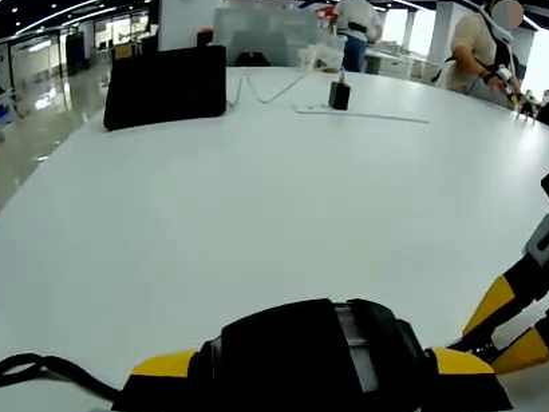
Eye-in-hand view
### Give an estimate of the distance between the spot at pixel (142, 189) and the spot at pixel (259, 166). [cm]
Somewhere around 14.0 cm.

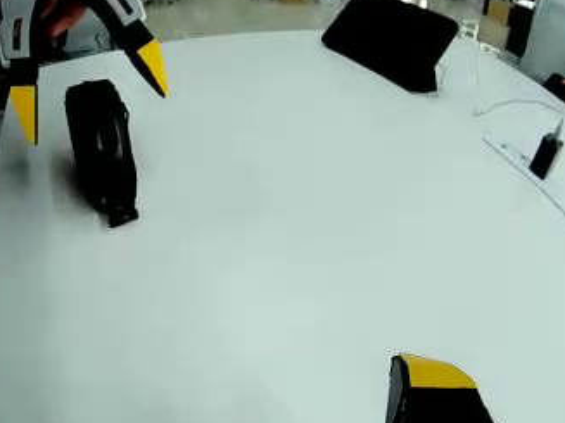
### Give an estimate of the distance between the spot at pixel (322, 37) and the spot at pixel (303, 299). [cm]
Somewhere around 54.1 cm.

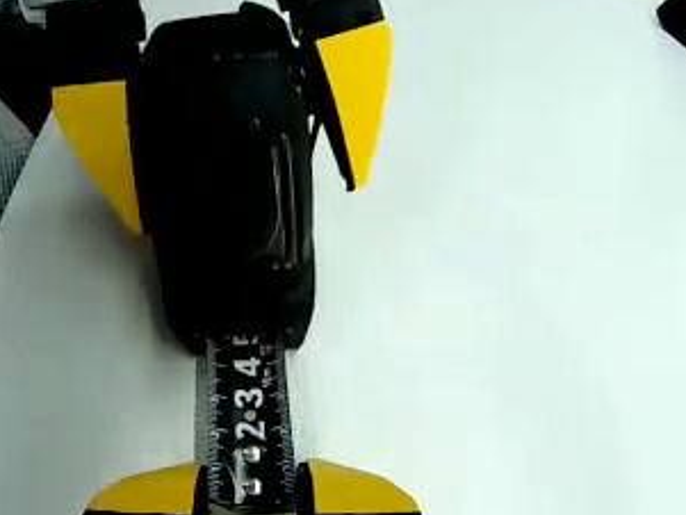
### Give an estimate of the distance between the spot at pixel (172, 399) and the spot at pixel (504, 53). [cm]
Somewhere around 28.7 cm.

